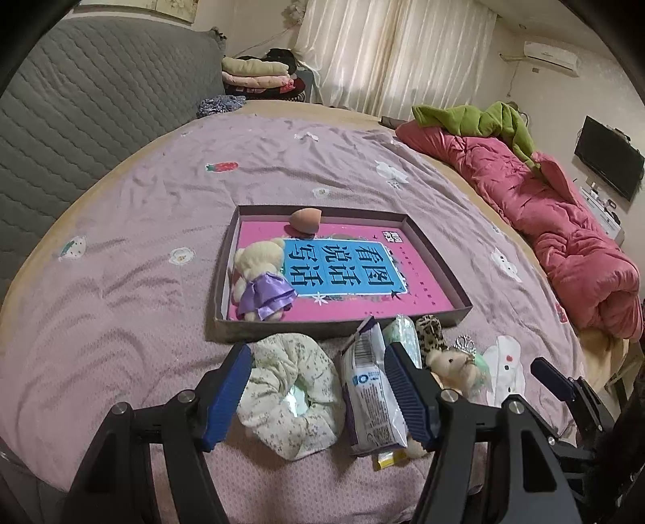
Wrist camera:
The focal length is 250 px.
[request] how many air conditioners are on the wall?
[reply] there's one.
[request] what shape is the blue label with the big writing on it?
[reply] it's a rectangle.
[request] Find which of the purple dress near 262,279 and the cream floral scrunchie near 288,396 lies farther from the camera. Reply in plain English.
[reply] Between the purple dress near 262,279 and the cream floral scrunchie near 288,396, the one lying at greater depth is the purple dress.
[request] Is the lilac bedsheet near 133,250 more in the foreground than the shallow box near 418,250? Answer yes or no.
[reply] Yes
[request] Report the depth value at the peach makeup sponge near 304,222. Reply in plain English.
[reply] The camera depth at the peach makeup sponge near 304,222 is 0.360 m.
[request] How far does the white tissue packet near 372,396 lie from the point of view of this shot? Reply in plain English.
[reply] The white tissue packet near 372,396 appears at a camera distance of 0.163 m.
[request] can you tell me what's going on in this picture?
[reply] a gripper is reaching over a bed with a shallow box, a teddy bear, a scrunchie and a few other small things on it, with bedding and a wall-mounted tv further back.
